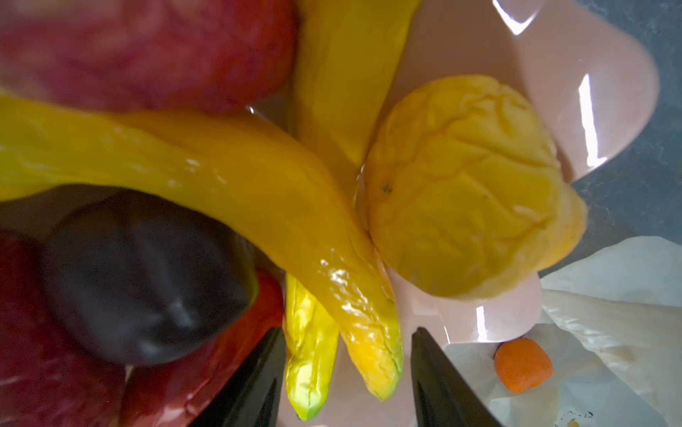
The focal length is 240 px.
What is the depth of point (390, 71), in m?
0.063
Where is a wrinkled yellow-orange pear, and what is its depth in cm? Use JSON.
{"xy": [460, 184], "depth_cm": 5.8}
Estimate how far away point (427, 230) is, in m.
0.063
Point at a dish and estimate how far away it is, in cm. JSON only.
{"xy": [590, 93], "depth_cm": 7.4}
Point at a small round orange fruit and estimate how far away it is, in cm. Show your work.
Pixel: (523, 364)
Opposite edges: (498, 375), (544, 352)
Apparent span = sqrt((544 - 498)^2 + (375 - 352)^2) = 51 px
True span: about 5.9 cm
Distance from the camera = focal length * true span / apparent span = 240 * 5.9 / 51 = 27.8 cm
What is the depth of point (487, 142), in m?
0.056
